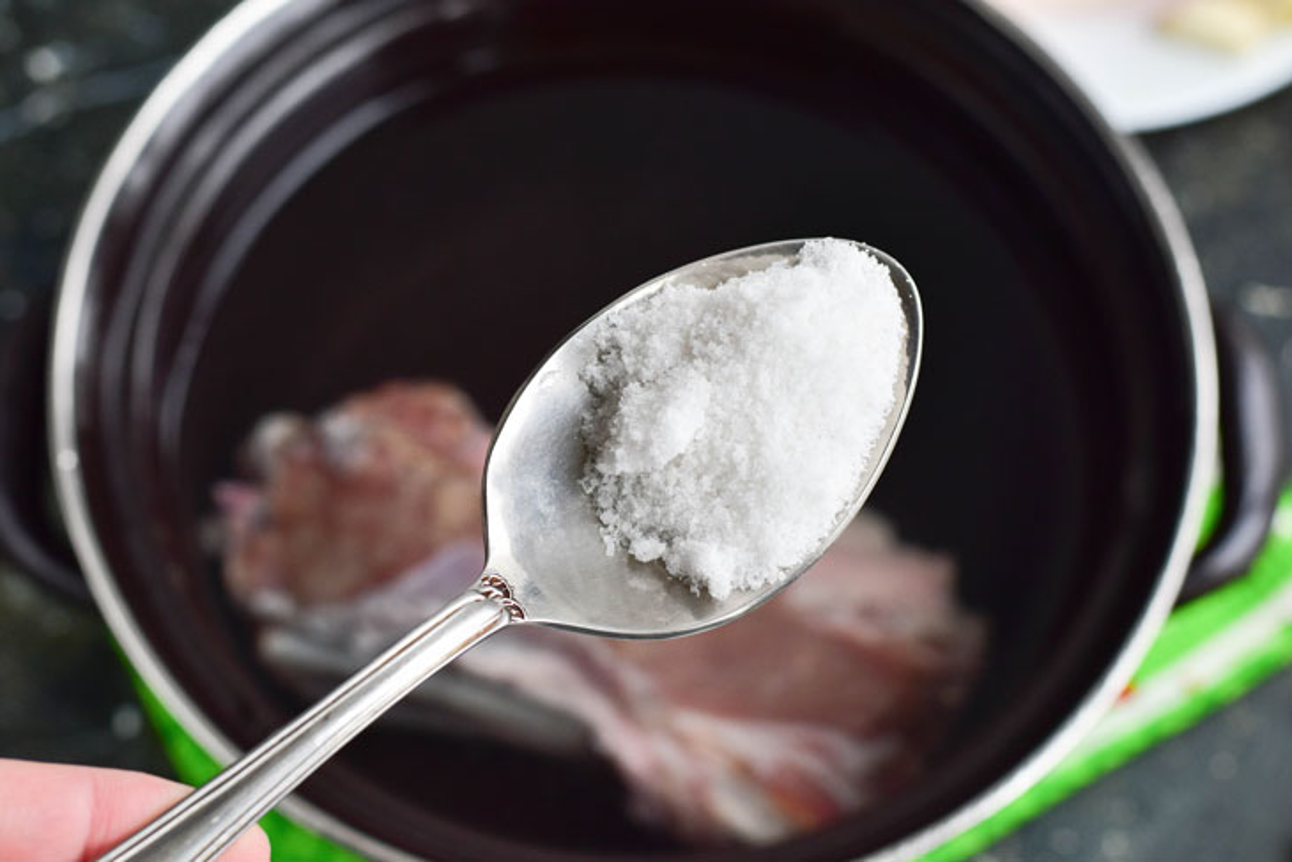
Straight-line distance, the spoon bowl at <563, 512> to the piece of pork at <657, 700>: 9.7 centimetres.
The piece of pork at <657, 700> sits 33.7 centimetres from the camera.
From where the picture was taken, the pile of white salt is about 24.0 centimetres away.
